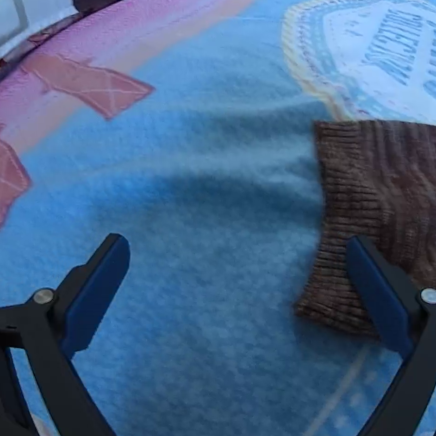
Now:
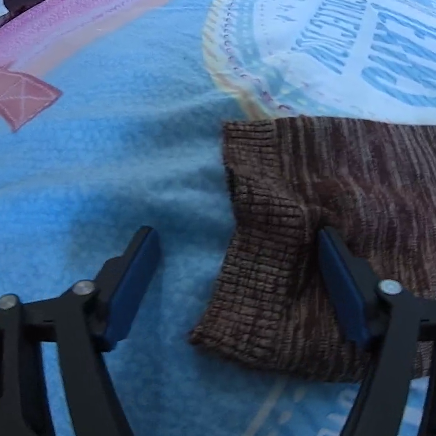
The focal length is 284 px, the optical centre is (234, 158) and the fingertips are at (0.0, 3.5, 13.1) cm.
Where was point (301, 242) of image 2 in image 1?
[381, 222]
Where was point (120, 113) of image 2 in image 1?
[220, 108]
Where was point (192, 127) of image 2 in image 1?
[288, 124]
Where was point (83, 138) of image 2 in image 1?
[184, 128]
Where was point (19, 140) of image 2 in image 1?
[113, 127]
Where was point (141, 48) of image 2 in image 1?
[227, 53]
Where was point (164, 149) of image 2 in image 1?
[264, 141]
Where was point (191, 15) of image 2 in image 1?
[266, 26]
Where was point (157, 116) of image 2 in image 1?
[256, 113]
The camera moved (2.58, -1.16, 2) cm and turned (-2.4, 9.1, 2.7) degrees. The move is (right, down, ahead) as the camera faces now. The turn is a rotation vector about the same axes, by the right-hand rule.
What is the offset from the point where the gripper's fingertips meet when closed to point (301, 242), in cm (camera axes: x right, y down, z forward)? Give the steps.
In image 1: (381, 222)
Lens distortion: large, but it has little effect on this depth
Corrected for the turn = (381, 222) rotated by (2.4, -9.1, -2.7) degrees = (329, 200)
Parallax in y = 200 - 242 = -42 px
Pixels from centre = 200 - 158 = 42 px
Depth = (focal length * move down - pixels from centre * move ahead) / parallax = (284 * (-1.16) - 42 * 2) / (-42) = (-329.44 - 84) / (-42) = -413.44 / (-42) = 9.8 cm
Right of the camera: about 2.5 cm
Down from the camera: about 3.0 cm
Offset = (right, down, depth) - fingertips = (2.5, 3.0, 9.8) - (0.0, 3.5, 13.1) = (2.5, -0.5, -3.3) cm
Between the fingers? maybe
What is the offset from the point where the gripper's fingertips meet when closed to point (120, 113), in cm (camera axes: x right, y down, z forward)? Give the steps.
In image 1: (220, 108)
Lens distortion: too large to triangulate
Estimated depth: about 15.2 cm
Right of the camera: about -6.5 cm
Down from the camera: about -2.6 cm
Offset = (right, down, depth) - fingertips = (-6.5, -2.6, 15.2) - (0.0, 3.5, 13.1) = (-6.5, -6.1, 2.1) cm
Between the fingers? no
